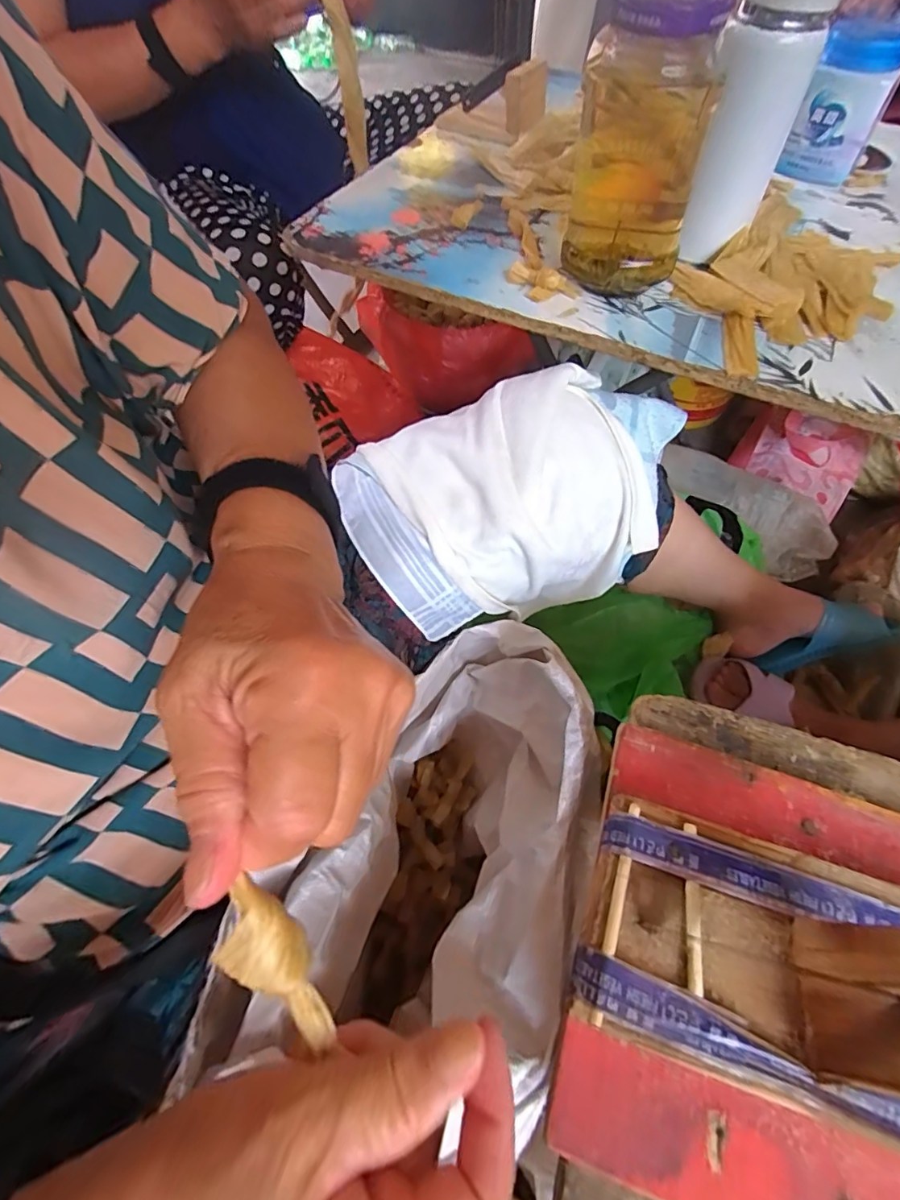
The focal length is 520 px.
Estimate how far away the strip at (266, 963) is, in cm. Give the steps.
Edge pixels: (239, 876), (329, 1049)
Physical size ≈ 6.0 cm
Apparent size = √((329 - 239)² + (1049 - 876)²) = 195 px
Depth = focal length × physical size / apparent size = 520 × 6.0 / 195 = 16.0 cm
